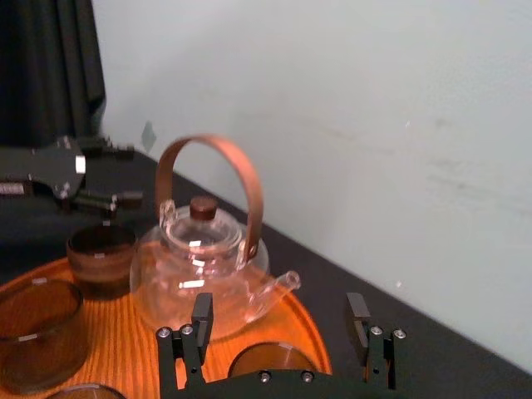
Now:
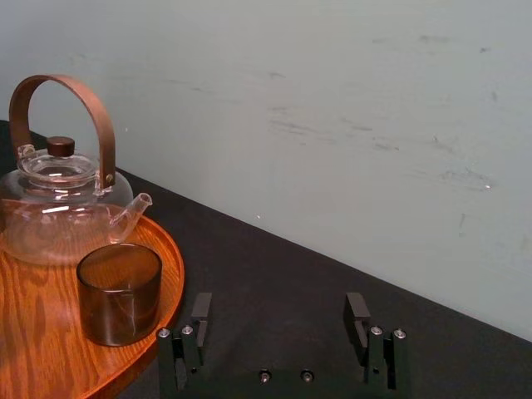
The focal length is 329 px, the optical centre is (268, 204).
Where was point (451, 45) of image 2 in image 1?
out of view
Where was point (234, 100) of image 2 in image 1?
[383, 149]
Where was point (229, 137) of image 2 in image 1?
[372, 190]
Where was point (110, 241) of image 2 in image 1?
[247, 319]
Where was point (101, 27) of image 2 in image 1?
[235, 65]
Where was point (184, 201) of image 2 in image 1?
[309, 254]
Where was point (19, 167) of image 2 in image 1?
[161, 226]
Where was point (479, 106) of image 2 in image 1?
out of view
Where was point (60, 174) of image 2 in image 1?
[200, 243]
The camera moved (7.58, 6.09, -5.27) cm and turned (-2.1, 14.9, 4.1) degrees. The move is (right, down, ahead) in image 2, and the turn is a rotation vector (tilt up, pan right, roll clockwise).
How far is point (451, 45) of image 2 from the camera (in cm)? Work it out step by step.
Match in image 1: out of view, so can't triangulate
Estimated depth ≈ 33.0 cm
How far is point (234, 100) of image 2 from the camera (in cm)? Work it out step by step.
Match in image 1: (383, 149)
Lens distortion: small
With the camera's turn undone = (383, 149) rotated by (2.1, -14.9, -4.1) degrees = (289, 135)
Parallax in x = 289 - 234 = 55 px
Pixels from centre = 289 - 268 = 21 px
Depth = (focal length × move right - pixels from centre × move ahead) / parallax = (329 × 7.58 - 21 × (-5.27)) / 55 = (2493.82 - (-110.67)) / 55 = 2604.49 / 55 = 47.4 cm
